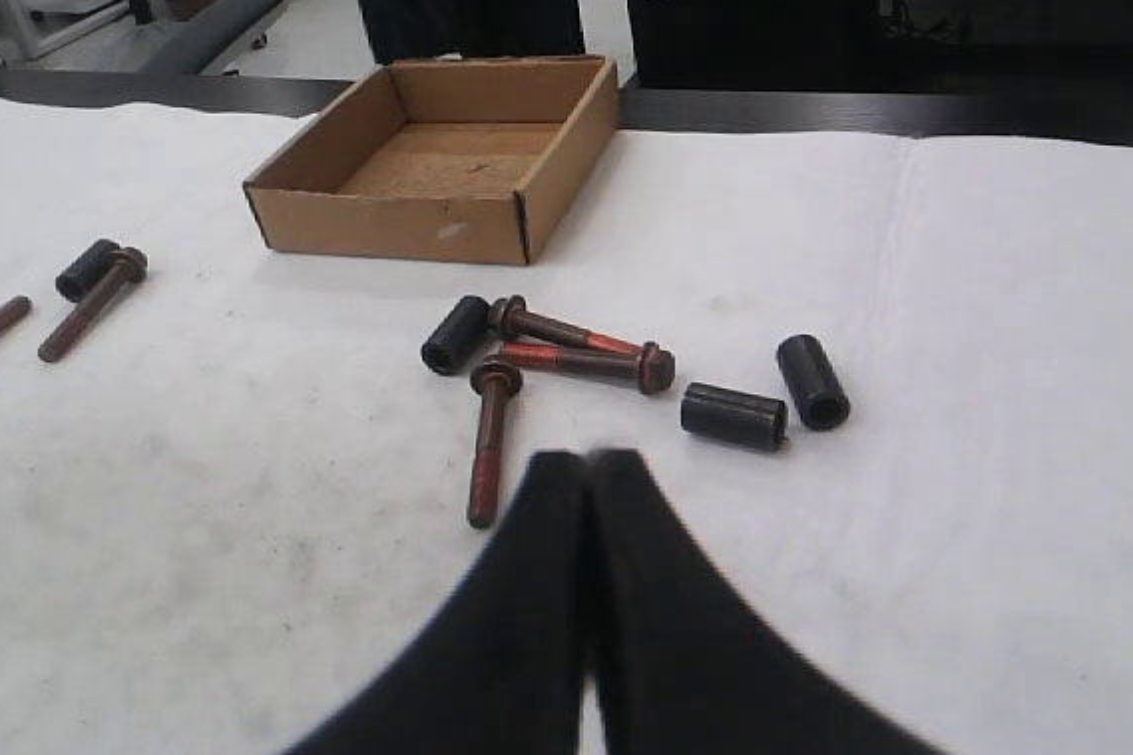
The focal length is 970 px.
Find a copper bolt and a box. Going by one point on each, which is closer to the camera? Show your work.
Copper bolt: pixel (648, 369), depth ≈ 36.4 cm
Box: pixel (441, 160), depth ≈ 56.8 cm
Compare the depths: 36.4 < 56.8
Closer: copper bolt
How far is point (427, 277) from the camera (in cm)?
46.6
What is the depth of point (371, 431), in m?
0.379
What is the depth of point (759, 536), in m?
0.308
